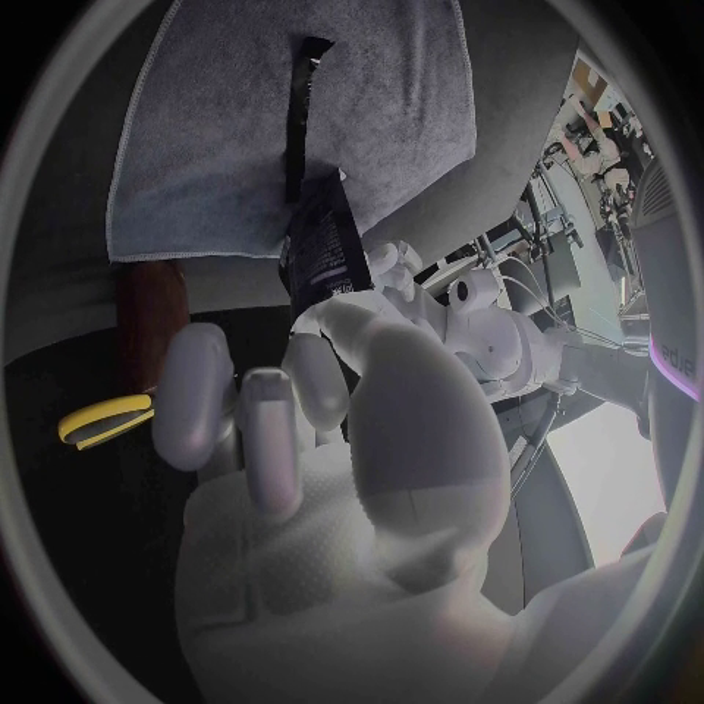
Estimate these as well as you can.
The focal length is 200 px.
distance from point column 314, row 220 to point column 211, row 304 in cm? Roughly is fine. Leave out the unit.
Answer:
24
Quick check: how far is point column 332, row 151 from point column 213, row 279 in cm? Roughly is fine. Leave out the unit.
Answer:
21
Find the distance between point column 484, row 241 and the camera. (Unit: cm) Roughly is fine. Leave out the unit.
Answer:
98
